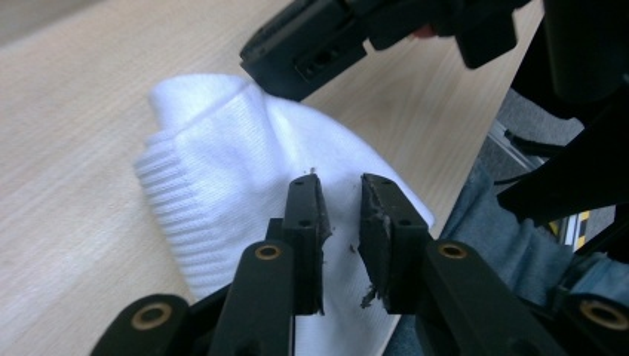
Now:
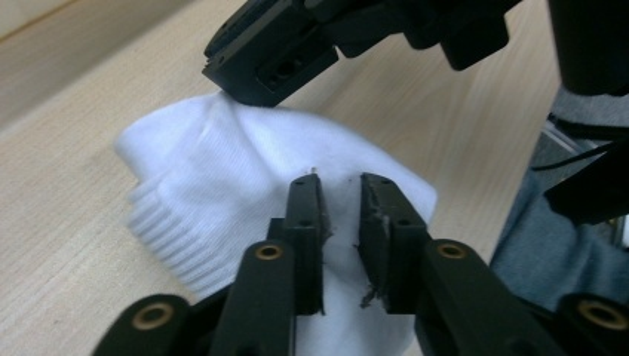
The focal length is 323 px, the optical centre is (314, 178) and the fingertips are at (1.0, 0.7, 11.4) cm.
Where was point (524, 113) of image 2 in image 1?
[477, 108]
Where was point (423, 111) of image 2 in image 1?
[386, 97]
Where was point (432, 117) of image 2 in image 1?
[393, 103]
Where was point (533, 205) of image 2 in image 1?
[482, 197]
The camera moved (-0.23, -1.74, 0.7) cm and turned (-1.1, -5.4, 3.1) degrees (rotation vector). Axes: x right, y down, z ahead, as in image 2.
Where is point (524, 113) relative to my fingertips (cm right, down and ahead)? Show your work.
In image 1: (477, 108)
Lens distortion: small
Without the rotation = (477, 108) rotated by (1.1, 5.4, -3.1) degrees = (514, 87)
Parallax in y = 87 - 113 = -26 px
Pixels from centre = 87 - 178 = -91 px
Depth = (focal length * move down - pixels from centre * move ahead) / parallax = (323 * (-1.74) - (-91) * 0.7) / (-26) = (-562.02 - (-63.7)) / (-26) = -498.32 / (-26) = 19.2 cm
Right of the camera = (x - centre x) * depth / focal length = (524 - 314) * 19.2 / 323 = 12.5 cm
Down from the camera = (y - centre y) * depth / focal length = (113 - 178) * 19.2 / 323 = -3.9 cm
From the fingertips = (right, down, depth) - fingertips = (12.5, -3.9, 19.2) - (1.0, 0.7, 11.4) = (11.5, -4.6, 7.8) cm
Between the fingers? no
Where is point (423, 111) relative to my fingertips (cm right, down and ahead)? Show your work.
In image 1: (386, 97)
Lens distortion: small
Without the rotation = (386, 97) rotated by (1.1, 5.4, -3.1) degrees = (414, 83)
Parallax in y = 83 - 111 = -28 px
Pixels from centre = 83 - 178 = -95 px
Depth = (focal length * move down - pixels from centre * move ahead) / parallax = (323 * (-1.74) - (-95) * 0.7) / (-28) = (-562.02 - (-66.5)) / (-28) = -495.52 / (-28) = 17.7 cm
Right of the camera = (x - centre x) * depth / focal length = (423 - 314) * 17.7 / 323 = 6.0 cm
Down from the camera = (y - centre y) * depth / focal length = (111 - 178) * 17.7 / 323 = -3.7 cm
From the fingertips = (right, down, depth) - fingertips = (6.0, -3.7, 17.7) - (1.0, 0.7, 11.4) = (5.0, -4.4, 6.3) cm
Between the fingers? no
